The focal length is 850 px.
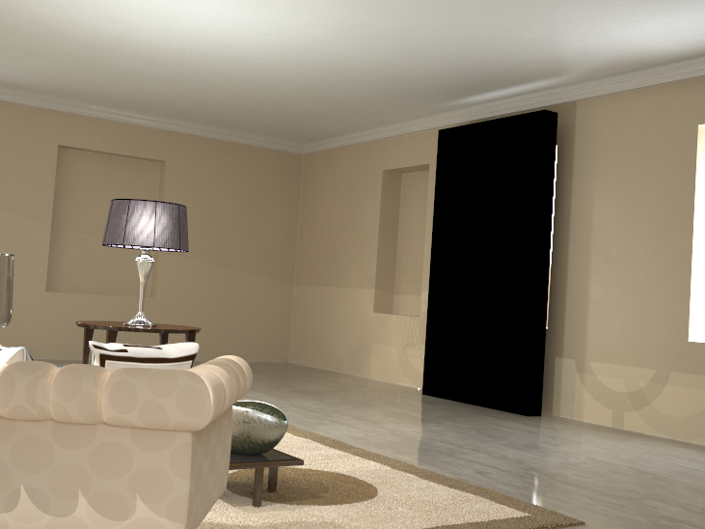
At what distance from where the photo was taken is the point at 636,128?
18.4 ft

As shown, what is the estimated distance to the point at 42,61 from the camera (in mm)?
6517

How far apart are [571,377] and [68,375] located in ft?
15.1

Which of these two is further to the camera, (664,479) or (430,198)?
(430,198)

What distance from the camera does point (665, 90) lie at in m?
5.45

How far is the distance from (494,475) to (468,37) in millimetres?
2706

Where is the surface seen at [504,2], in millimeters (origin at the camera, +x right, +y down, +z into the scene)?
(816, -1401, 4535)

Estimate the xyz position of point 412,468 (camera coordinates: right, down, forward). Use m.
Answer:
(0.26, 0.89, 3.74)

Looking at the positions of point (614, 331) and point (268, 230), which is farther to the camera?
point (268, 230)

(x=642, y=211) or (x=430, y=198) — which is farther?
(x=430, y=198)

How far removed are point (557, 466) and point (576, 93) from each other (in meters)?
2.99

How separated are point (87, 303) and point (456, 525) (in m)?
5.89

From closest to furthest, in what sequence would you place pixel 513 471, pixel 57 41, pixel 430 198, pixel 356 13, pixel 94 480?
pixel 94 480 → pixel 513 471 → pixel 356 13 → pixel 57 41 → pixel 430 198

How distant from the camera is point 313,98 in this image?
711 cm

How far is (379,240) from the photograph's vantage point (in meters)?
7.98

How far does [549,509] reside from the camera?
3.19 meters

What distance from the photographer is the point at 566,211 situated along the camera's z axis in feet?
19.9

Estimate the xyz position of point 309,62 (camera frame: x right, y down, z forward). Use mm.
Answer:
(-305, -1421, 5994)

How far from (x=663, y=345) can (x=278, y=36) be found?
10.2ft

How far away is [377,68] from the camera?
6.02 metres

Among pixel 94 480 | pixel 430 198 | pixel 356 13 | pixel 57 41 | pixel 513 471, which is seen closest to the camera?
pixel 94 480

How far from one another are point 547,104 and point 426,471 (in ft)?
11.4

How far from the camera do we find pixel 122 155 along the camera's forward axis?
8223mm
